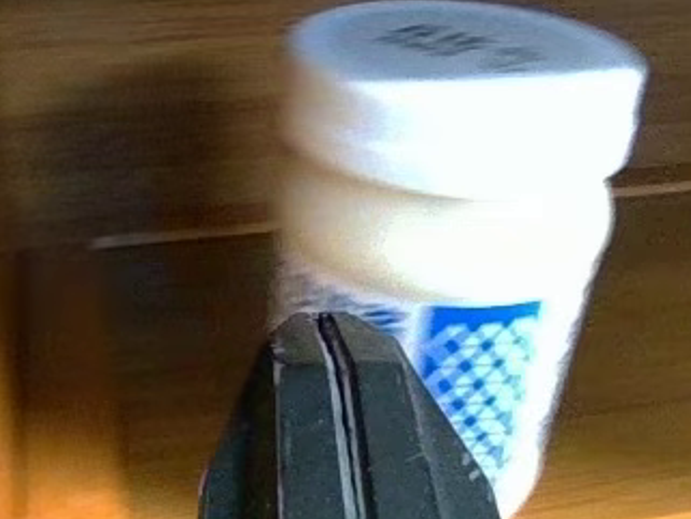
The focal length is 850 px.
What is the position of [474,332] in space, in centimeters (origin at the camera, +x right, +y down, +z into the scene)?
(2.0, 1.1, 13.2)

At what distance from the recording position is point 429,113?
0.116 meters

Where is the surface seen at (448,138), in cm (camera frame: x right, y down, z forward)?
(1.4, -1.6, 11.7)

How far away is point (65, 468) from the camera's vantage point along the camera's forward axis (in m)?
0.168

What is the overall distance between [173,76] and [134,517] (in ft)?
0.493

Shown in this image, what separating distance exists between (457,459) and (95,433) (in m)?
0.122

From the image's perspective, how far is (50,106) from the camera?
0.824 ft

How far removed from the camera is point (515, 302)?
131 mm

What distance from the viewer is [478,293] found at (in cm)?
12.8

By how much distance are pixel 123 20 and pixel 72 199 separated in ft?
0.190

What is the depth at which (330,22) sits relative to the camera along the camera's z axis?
0.140m

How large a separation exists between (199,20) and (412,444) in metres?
0.209

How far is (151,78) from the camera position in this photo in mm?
260

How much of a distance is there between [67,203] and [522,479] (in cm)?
17.1

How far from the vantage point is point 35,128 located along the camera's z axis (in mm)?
251

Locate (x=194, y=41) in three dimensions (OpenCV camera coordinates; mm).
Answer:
(-47, -68, 260)

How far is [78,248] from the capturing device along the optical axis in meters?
0.255

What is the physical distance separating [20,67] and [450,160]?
0.565 feet
